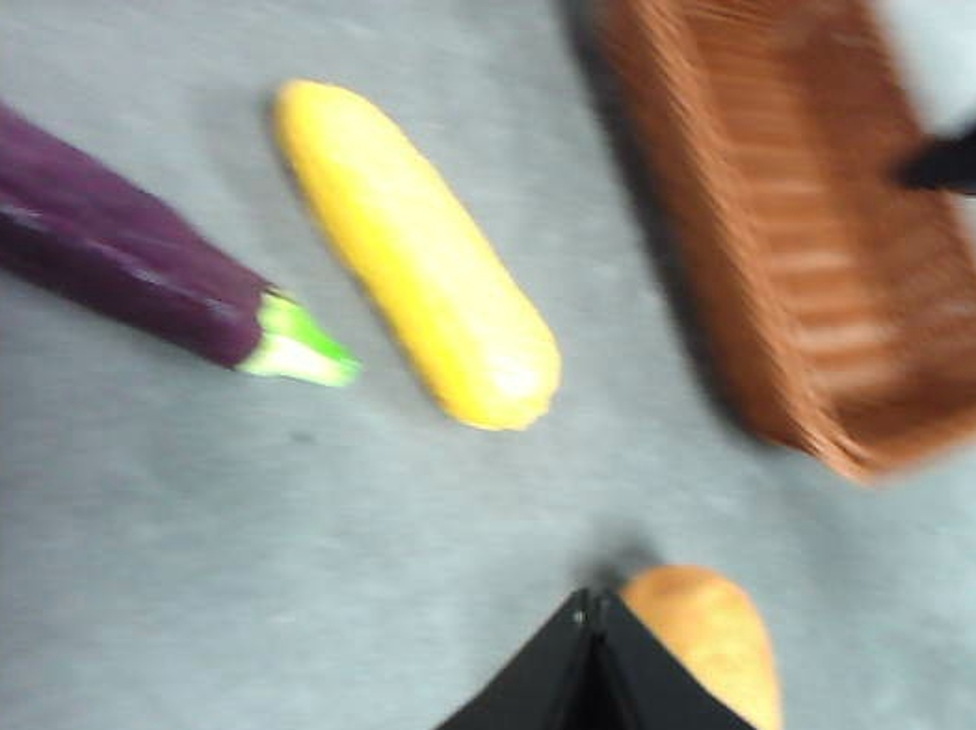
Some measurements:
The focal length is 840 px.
Measured horizontally, which side edge of the photo is a longer distance from the eggplant: right or left?
Answer: Right.
In a sideways sweep starting at the far right edge of the camera view, does the gripper line up with the eggplant before or after its current spot?
Answer: After.
